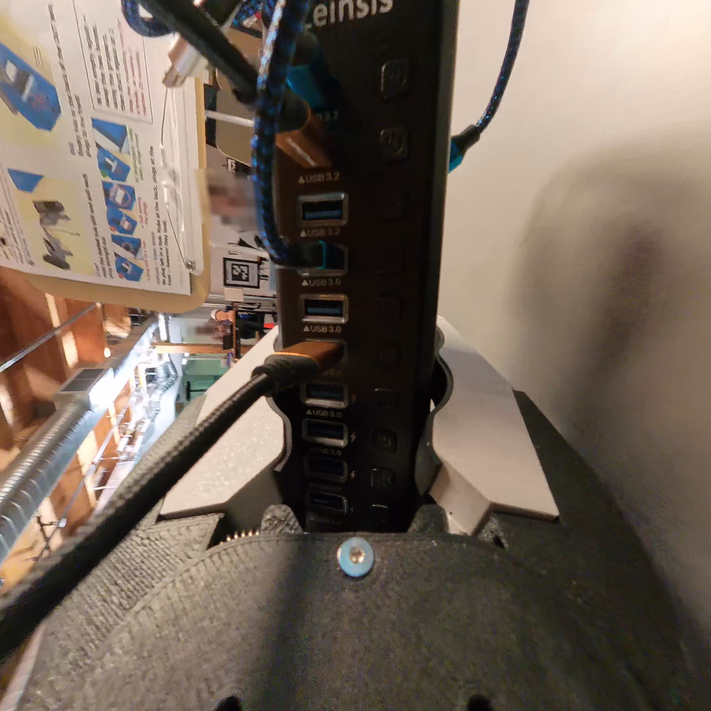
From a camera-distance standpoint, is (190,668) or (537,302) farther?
(537,302)

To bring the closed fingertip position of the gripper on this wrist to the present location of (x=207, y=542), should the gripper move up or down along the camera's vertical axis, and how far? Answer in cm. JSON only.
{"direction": "down", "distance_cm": 5.1}

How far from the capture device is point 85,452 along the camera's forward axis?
4.550 m

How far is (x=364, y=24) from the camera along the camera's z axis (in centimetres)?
6.8

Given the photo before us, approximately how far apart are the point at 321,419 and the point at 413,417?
30 millimetres

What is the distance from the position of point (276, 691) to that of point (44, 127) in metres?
0.500

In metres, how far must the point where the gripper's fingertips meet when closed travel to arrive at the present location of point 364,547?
0.112

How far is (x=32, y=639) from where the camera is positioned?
371.9cm

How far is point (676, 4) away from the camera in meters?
0.076

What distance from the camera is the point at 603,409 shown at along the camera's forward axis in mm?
90

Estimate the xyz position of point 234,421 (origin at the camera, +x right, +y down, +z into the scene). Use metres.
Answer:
(-0.024, 0.013, 0.060)

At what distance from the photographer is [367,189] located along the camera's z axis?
77 mm

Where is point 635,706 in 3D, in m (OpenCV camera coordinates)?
(0.034, 0.043, 0.037)

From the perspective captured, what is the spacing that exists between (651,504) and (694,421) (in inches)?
0.99

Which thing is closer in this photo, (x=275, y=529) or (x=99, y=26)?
(x=275, y=529)

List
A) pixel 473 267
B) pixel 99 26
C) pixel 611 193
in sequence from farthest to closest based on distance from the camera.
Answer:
pixel 99 26 → pixel 473 267 → pixel 611 193

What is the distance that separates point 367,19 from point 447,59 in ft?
0.067

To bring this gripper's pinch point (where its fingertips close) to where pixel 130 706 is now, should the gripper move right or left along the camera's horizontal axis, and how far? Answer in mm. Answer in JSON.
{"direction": "left", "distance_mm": 28}

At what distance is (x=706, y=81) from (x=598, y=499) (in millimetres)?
101

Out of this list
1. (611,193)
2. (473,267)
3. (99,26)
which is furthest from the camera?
(99,26)

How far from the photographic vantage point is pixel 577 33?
0.098 m

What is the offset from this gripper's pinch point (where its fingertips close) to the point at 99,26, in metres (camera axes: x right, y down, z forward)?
(-0.241, -0.293, 0.128)

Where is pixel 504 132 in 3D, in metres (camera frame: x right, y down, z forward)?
(0.062, -0.093, 0.125)

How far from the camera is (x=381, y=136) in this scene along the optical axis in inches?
2.87

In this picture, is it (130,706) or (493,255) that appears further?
(493,255)

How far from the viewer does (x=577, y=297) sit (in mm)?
98

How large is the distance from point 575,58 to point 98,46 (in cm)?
42.0
